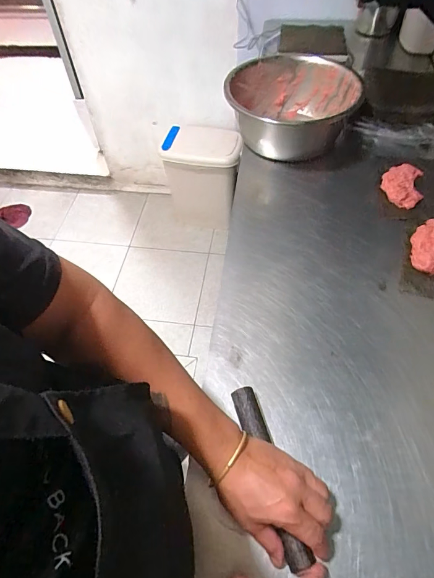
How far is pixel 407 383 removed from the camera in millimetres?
523

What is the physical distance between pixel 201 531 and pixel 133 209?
5.537 feet

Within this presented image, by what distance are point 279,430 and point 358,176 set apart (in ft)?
1.88

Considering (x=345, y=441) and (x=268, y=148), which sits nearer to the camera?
(x=345, y=441)

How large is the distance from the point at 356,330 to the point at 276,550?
325 mm

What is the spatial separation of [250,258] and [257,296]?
8.5cm

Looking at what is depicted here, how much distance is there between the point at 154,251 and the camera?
1760mm

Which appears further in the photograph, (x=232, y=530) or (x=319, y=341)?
(x=319, y=341)

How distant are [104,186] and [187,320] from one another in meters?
0.94

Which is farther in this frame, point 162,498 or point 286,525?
point 286,525

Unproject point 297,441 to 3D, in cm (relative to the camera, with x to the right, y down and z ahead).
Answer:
(10.6, 20.0, 47.8)

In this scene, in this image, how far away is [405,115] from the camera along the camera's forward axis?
85.1cm

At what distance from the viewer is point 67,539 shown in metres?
0.20

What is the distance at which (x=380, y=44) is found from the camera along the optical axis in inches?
46.23

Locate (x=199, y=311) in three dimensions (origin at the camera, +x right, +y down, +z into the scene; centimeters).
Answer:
(-7.4, 9.5, 153.3)

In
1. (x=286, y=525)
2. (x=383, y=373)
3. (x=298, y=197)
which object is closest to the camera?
(x=286, y=525)

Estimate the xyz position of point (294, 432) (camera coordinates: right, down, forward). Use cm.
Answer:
(10.3, 19.1, 48.4)

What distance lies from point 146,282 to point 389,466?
4.417 feet

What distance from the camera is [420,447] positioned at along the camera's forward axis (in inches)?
18.53

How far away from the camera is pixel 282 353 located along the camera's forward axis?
0.55 metres

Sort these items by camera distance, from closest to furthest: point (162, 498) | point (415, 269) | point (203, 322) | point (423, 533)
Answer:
point (162, 498)
point (423, 533)
point (415, 269)
point (203, 322)

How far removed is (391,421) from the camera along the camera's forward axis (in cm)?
49.2

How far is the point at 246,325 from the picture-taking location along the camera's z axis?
58.0cm
